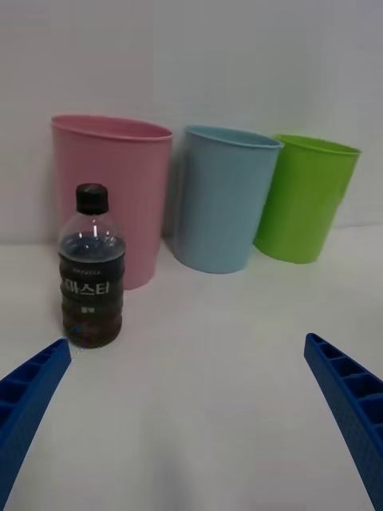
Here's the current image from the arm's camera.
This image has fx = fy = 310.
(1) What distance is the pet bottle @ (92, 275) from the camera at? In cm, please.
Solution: Estimated at 31.2 cm.
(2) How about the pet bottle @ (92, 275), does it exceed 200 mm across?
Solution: no
